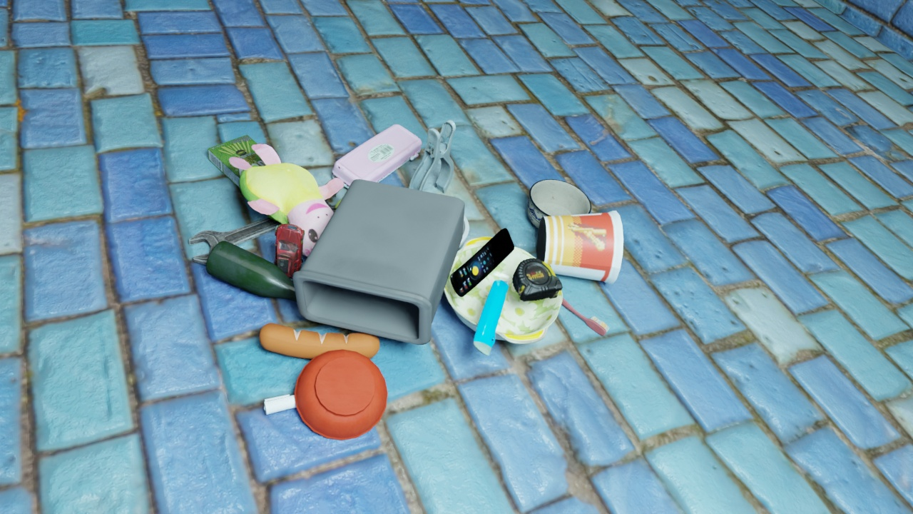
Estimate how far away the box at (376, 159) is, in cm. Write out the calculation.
Opposite edges: (344, 185), (418, 136)
Physical size across the line of sight ≈ 16.6 cm
Apparent size = √((418 − 344)² + (185 − 136)²) = 89 px
Focal length ≈ 650 px
Depth = focal length × physical size ÷ apparent size = 650 × 16.6 ÷ 89 = 121.2 cm
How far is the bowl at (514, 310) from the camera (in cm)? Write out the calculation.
Opposite edges: (450, 270), (558, 313)
Physical size across the line of sight ≈ 18.3 cm
Apparent size = √((558 − 450)² + (313 − 270)²) = 116 px
Depth = focal length × physical size ÷ apparent size = 650 × 18.3 ÷ 116 = 102.5 cm
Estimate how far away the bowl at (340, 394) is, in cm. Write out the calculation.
Opposite edges: (294, 394), (387, 394)
Physical size across the line of sight ≈ 12.1 cm
Apparent size = 387 − 294 = 93 px
Depth = focal length × physical size ÷ apparent size = 650 × 12.1 ÷ 93 = 84.6 cm
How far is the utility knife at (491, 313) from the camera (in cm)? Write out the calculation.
Opposite edges: (500, 280), (481, 353)
Physical size across the line of sight ≈ 10.8 cm
Apparent size = √((500 − 481)² + (353 − 280)²) = 75 px
Depth = focal length × physical size ÷ apparent size = 650 × 10.8 ÷ 75 = 93.6 cm
